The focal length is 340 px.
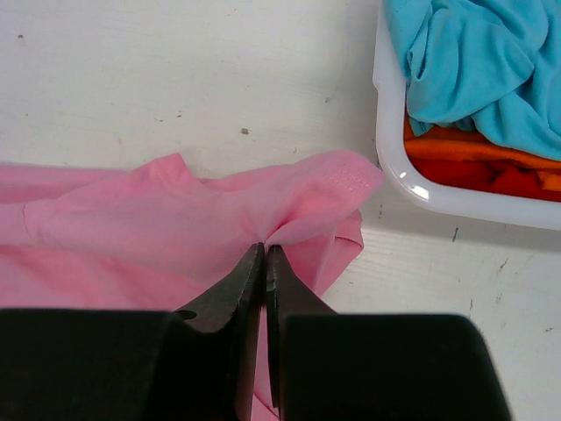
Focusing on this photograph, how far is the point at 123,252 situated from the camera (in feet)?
0.766

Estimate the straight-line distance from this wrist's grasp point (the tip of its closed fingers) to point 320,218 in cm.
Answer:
3.0

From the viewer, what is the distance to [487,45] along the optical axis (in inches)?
7.69

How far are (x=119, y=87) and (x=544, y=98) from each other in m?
0.300

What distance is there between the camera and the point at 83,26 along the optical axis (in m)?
0.289

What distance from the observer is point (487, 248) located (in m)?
0.273

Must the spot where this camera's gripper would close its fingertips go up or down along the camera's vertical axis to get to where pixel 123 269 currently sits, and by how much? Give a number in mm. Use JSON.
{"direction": "down", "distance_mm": 23}

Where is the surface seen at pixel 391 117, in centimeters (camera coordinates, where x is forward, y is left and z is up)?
(17.7, -5.7, 5.1)

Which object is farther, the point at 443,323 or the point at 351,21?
the point at 351,21

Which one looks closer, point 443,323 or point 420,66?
point 443,323

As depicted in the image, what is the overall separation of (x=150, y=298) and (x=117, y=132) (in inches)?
5.45

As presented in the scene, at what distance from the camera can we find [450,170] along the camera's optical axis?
0.721 feet

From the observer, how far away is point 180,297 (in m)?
0.245

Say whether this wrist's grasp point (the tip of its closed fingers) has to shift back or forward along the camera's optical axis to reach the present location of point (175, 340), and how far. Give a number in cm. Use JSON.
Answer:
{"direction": "back", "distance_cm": 11.4}

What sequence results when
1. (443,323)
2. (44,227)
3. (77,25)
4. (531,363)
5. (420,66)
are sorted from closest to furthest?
(443,323) < (420,66) < (44,227) < (531,363) < (77,25)

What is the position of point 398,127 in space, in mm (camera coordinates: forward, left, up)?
(176, -61, 45)

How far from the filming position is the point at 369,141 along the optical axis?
0.921 feet

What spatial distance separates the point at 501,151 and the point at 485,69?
0.048 metres

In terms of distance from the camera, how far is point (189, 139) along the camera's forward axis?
0.280 metres

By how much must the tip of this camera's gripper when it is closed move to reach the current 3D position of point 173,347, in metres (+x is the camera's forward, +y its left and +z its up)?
(-0.114, 0.005, 0.003)

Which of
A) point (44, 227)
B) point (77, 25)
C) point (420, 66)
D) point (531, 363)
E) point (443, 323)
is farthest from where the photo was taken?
point (77, 25)

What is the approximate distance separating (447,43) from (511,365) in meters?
0.241

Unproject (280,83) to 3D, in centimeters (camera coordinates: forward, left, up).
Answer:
(28.5, 0.1, 11.0)

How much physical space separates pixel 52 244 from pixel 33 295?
1.72 inches

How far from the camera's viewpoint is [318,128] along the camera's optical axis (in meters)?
0.281

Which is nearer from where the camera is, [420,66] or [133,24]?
[420,66]

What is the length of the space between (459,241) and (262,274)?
22.3 centimetres
